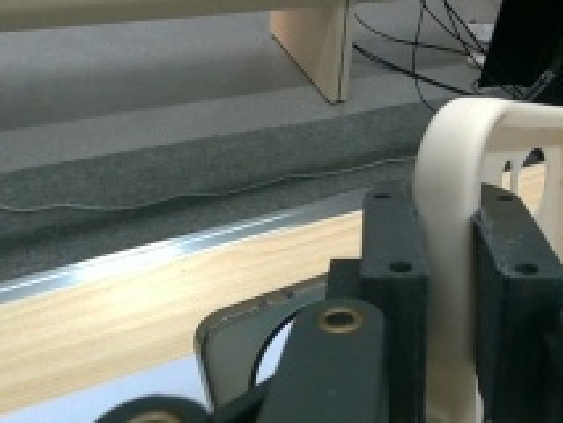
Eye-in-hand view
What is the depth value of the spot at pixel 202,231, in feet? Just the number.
4.7
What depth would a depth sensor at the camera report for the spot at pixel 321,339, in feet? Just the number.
0.2
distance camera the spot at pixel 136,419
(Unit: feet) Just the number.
0.2
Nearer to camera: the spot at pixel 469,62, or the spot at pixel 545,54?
spot at pixel 545,54
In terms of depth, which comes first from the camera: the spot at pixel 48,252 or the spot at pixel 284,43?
spot at pixel 48,252
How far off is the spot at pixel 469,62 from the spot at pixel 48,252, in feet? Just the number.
5.1
